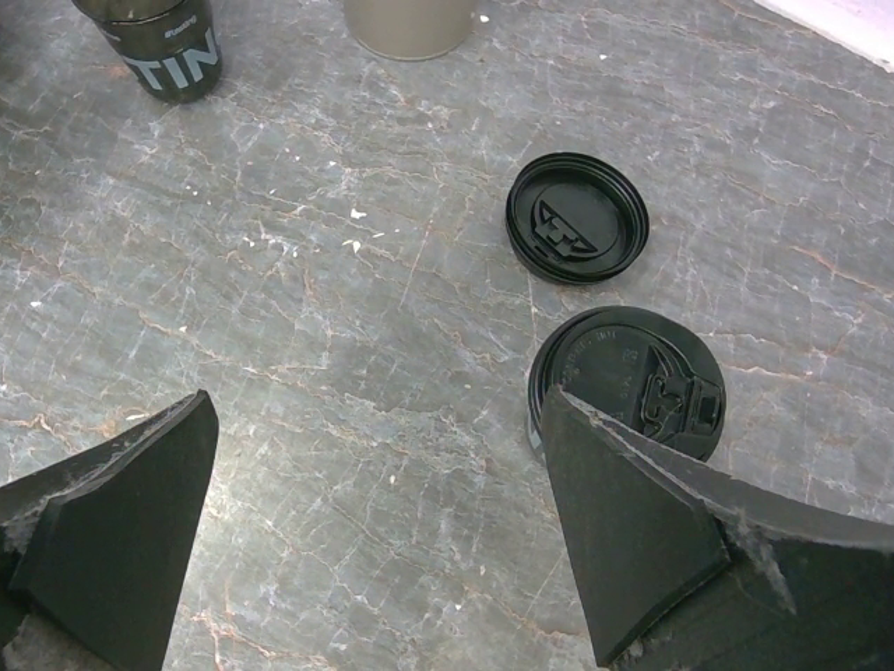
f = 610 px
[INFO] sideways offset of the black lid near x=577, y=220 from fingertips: right: 13.0 cm
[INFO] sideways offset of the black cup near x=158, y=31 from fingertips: left: 14.1 cm
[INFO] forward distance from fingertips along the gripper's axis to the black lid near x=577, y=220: 23.2 cm
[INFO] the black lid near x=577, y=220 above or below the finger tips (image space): above
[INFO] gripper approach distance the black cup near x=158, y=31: 30.7 cm
